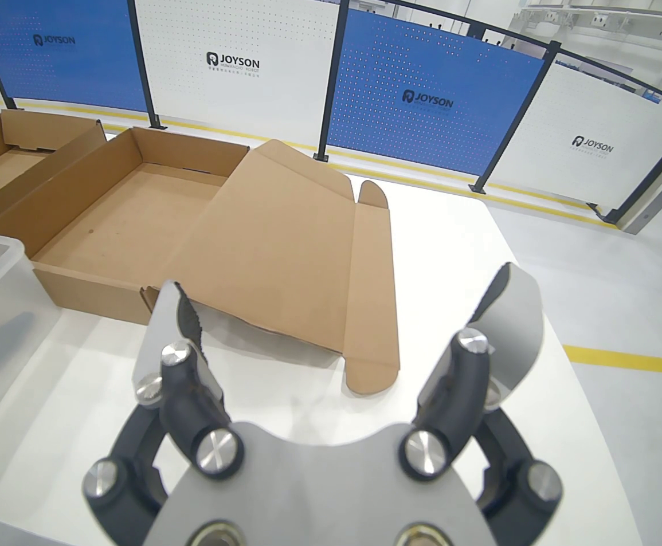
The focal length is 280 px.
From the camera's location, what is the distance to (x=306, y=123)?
89.50 inches

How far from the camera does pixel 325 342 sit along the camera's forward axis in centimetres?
29.9

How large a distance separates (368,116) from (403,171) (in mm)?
575

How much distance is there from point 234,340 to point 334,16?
2.314m

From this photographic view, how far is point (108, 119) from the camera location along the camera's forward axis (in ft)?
7.298

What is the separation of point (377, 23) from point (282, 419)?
7.810 ft

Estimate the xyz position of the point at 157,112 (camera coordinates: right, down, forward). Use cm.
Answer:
(-151.8, -141.0, 226.1)

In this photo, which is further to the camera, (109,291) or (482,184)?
(482,184)

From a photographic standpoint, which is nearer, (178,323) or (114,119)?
(178,323)

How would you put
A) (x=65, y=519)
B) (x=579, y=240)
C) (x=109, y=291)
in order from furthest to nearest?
1. (x=579, y=240)
2. (x=109, y=291)
3. (x=65, y=519)

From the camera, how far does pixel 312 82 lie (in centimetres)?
204.0

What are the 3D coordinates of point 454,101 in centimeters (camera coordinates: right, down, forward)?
(96.0, -132.4, 205.6)

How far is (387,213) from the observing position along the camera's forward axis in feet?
1.645

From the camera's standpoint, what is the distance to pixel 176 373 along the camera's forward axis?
75 mm

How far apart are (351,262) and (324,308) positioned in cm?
9.9

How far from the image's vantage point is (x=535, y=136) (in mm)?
2170

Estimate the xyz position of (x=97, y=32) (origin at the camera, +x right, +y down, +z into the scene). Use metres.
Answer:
(-1.781, -1.829, 1.815)

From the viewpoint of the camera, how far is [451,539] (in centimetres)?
4.7

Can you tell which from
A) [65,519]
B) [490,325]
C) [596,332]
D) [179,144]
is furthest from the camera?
[596,332]

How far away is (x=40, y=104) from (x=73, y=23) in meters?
0.943

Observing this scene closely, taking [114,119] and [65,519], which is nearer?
[65,519]

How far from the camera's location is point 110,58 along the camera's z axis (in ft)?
6.376

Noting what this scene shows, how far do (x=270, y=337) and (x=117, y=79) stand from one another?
9.707 ft
